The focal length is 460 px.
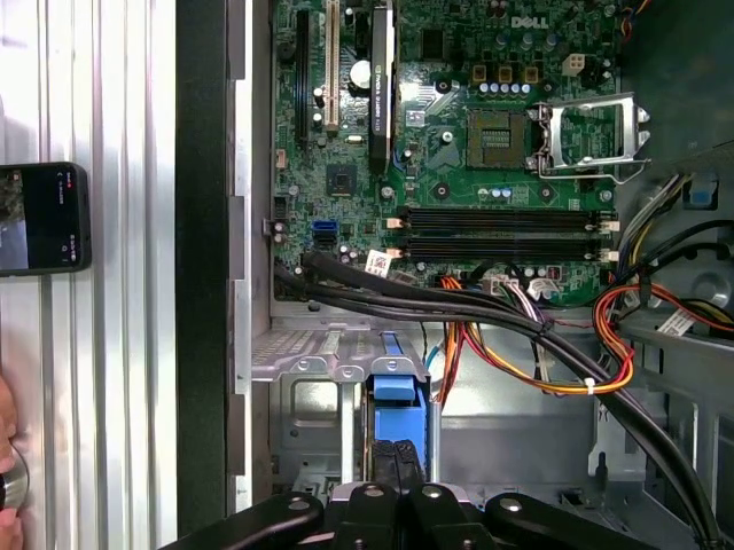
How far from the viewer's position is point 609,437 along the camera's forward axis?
28.5 cm

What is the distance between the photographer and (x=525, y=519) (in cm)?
10.3

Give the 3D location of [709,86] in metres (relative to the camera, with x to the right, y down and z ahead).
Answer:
(0.186, -0.106, 0.244)

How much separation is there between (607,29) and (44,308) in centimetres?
46.2

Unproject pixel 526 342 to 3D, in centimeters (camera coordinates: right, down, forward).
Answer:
(12.1, 4.7, 34.2)

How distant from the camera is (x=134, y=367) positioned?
34.2 cm

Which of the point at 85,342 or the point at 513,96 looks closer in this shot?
the point at 513,96

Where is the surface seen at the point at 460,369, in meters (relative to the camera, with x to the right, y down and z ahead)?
(0.071, 0.068, 0.343)

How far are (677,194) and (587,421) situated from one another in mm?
177

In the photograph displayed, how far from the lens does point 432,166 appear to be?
321 mm

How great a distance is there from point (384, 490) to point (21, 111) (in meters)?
0.39

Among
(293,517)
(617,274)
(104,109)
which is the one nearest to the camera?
(293,517)

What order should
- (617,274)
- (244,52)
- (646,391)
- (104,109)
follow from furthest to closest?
(104,109)
(617,274)
(646,391)
(244,52)

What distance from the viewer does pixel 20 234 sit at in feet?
1.07

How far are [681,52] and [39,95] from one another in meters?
0.44

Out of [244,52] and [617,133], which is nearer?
[244,52]

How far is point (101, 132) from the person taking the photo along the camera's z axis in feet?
1.10

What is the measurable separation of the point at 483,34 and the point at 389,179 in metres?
0.12

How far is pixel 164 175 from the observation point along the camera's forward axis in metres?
0.34

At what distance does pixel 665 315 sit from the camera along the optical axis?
0.968ft

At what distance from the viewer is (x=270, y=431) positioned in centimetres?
33.7

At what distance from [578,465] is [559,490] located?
0.03 meters

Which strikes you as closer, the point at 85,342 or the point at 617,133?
the point at 617,133
